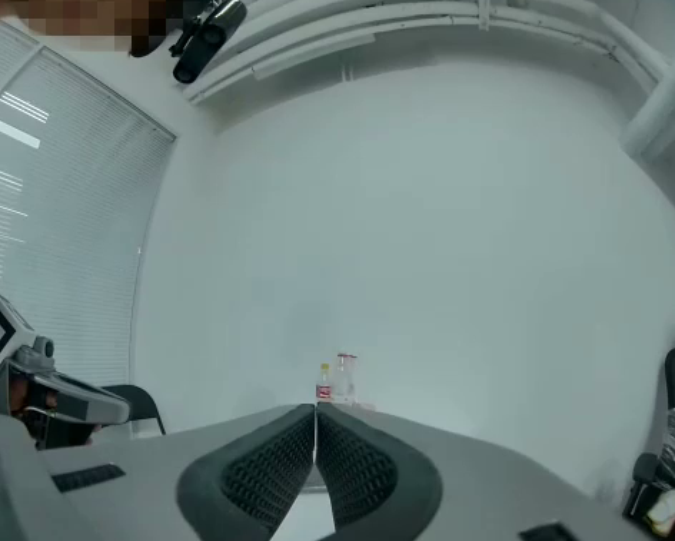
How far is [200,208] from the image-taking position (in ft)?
4.180

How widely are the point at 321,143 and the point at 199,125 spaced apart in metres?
1.180

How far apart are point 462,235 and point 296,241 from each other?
2.262 ft

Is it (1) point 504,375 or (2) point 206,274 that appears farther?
(2) point 206,274

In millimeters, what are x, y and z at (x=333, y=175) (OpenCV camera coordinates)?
(-13, -459, 1016)

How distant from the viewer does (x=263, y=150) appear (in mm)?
1231

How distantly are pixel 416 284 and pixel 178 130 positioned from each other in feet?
6.089

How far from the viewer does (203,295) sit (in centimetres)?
104.5

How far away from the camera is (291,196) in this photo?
1058 mm

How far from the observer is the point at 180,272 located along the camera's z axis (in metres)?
1.127

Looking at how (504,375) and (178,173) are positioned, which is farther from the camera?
(178,173)

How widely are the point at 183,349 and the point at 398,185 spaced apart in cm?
137.0

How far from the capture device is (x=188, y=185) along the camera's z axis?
1341mm

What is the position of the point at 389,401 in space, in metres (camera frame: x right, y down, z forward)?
(0.199, 0.471, 0.697)

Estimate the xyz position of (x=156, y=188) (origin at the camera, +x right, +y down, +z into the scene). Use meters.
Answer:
(-1.147, -0.570, 1.104)

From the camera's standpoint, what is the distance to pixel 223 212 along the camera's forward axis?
46.52 inches

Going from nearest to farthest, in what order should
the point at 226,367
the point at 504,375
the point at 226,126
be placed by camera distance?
the point at 504,375 < the point at 226,367 < the point at 226,126

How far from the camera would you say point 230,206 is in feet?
3.864

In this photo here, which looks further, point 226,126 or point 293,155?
point 226,126

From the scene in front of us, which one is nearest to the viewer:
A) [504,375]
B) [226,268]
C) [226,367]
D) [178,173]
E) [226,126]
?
[504,375]

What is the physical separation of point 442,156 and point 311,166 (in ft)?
2.059

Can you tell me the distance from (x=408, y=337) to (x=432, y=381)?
0.182 metres

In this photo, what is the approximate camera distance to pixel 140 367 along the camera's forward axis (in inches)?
34.01
